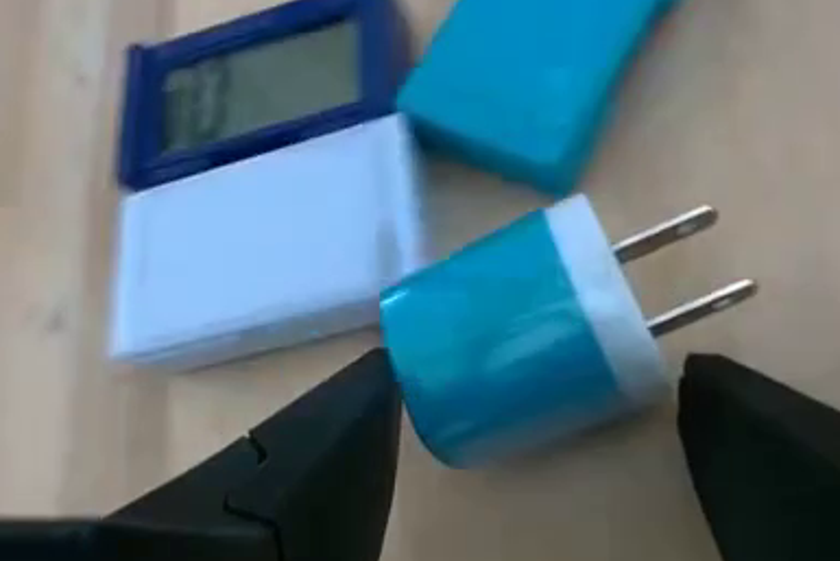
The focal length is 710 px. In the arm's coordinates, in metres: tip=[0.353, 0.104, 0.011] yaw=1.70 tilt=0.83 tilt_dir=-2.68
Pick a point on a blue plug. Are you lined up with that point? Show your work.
Blue plug: at (520, 339)
Going straight down, the gripper lands at: (537, 376)
Error right in the picture ~ 0.002 m
Error up in the picture ~ 0.001 m
Picture right, in the arm's axes = (cos(yaw), sin(yaw)) = (cos(1.70), sin(1.70)) = (-0.129, 0.992)
Picture up, in the arm's axes = (-sin(yaw), cos(yaw)) = (-0.992, -0.129)
Move = error right * picture right + error up * picture up = 0.002 * (-0.129, 0.992) + 0.001 * (-0.992, -0.129) = (-0.001, 0.002) m
New position = tip + move = (0.353, 0.104) + (-0.001, 0.002) = (0.352, 0.106) m
Length of the move = sqrt((-0.001)**2 + 0.002**2) = 0.002 m
Lined up (within 0.02 m)? 0.002 < 0.02, so yes
